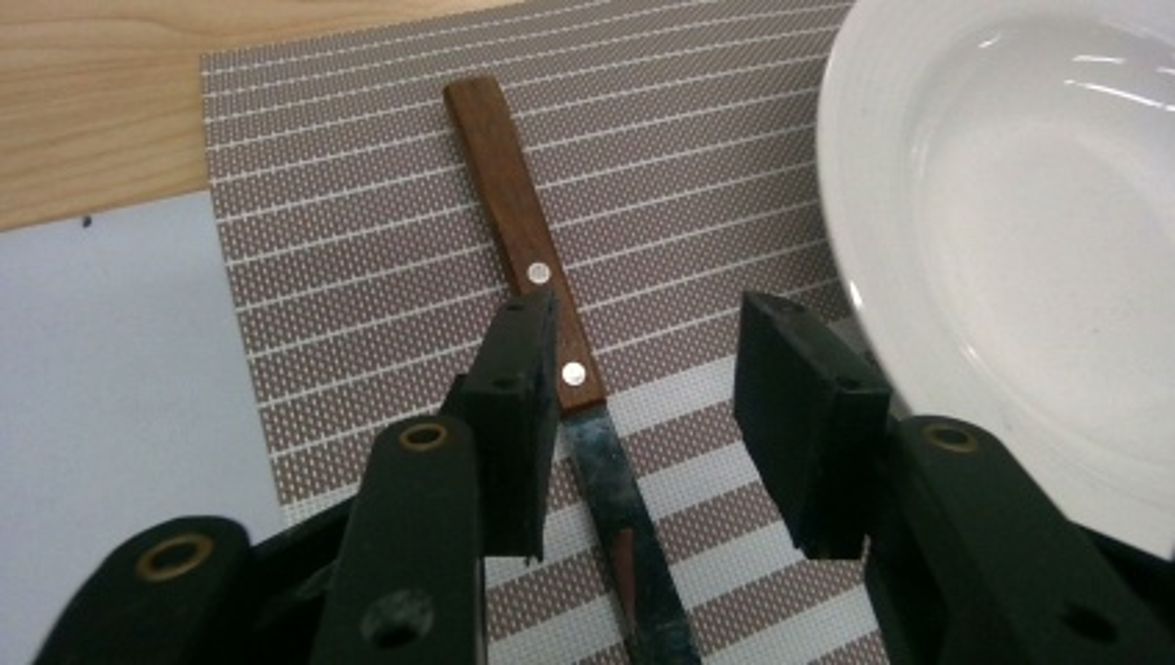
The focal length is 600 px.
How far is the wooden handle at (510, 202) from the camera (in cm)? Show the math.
True span ≈ 9.7 cm
Endpoints: (468, 80), (582, 408)
Span in pixels = √((582 - 468)² + (408 - 80)²) = 347 px
Distance from the camera = focal length × true span / span in pixels = 600 × 9.7 / 347 = 16.8 cm
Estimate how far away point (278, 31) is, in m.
0.197
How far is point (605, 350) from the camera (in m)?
0.164
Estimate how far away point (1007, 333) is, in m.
0.179
